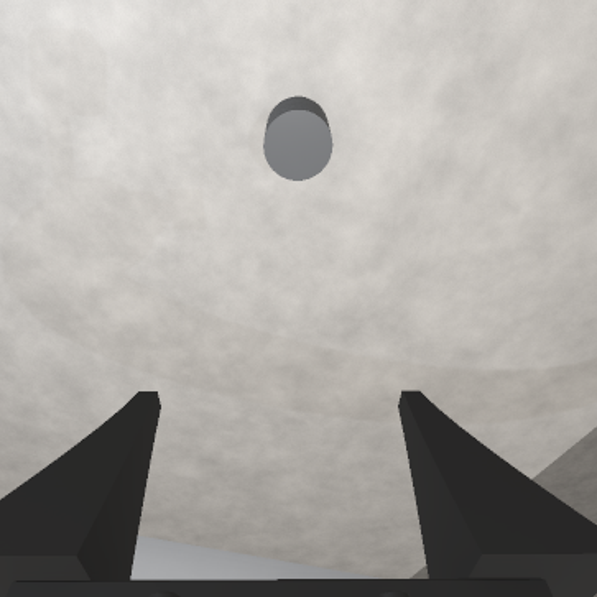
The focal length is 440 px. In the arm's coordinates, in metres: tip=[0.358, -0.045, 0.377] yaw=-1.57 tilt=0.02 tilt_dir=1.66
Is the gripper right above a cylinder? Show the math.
Cylinder: pixel (298, 138)
Spot straight below the gripper: (287, 119)
Offset right in the picture: about 0.009 m
Offset up in the picture: about -0.014 m
Picture right, in the arm's axes = (cos(yaw), sin(yaw)) = (cos(-1.57), sin(-1.57)) = (0.001, -1.000)
Picture up, in the arm's axes = (-sin(yaw), cos(yaw)) = (1.000, 0.001)
Move = offset right * picture right + offset up * picture up = 0.009 * (0.001, -1.000) + (-0.014) * (1.000, 0.001) = (-0.014, -0.009) m
Target = tip + move = (0.358, -0.045) + (-0.014, -0.009) = (0.344, -0.054) m
Distance to move = sqrt((-0.014)^2 + (-0.009)^2) = 0.017 m
Lined up (within 0.02 m)? 0.017 < 0.02, so yes
